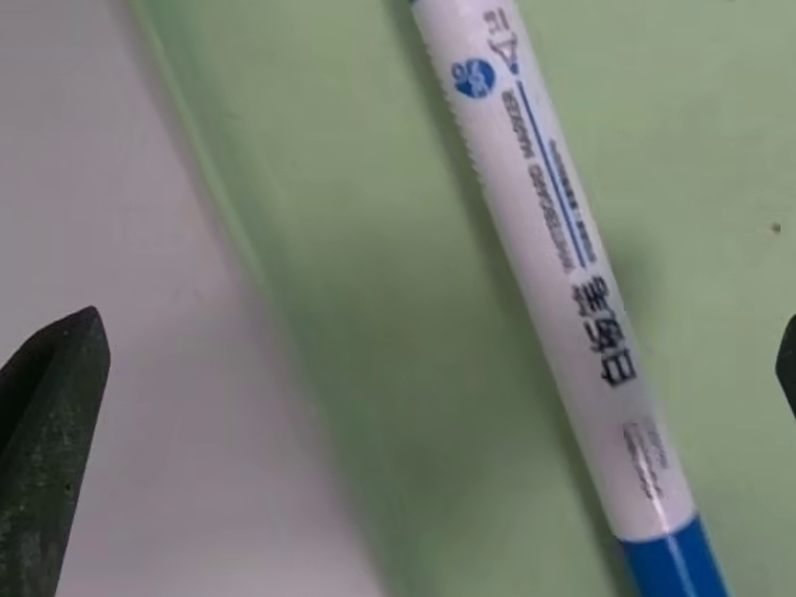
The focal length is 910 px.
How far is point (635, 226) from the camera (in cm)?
16.1
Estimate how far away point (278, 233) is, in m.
0.171
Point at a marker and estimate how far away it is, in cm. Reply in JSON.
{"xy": [467, 14], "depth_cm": 14.4}
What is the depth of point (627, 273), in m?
0.163
